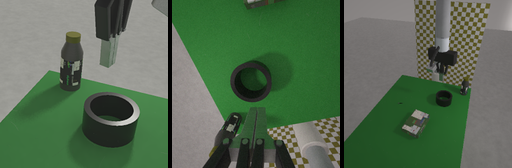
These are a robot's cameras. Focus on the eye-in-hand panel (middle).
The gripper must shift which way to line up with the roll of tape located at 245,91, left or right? Confirmed: left.
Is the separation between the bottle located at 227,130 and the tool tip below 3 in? no
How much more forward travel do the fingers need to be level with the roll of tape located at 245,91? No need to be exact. Close to 12 cm.
